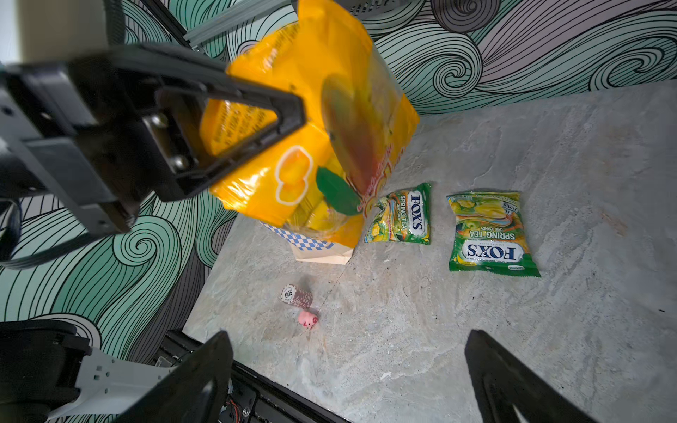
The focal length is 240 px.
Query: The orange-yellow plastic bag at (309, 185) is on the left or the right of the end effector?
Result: left
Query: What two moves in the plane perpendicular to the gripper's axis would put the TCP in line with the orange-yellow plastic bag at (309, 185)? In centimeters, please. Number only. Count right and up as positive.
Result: (-2.3, 3.1)
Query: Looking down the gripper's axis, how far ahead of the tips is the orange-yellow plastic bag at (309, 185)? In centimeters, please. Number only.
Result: 7.9
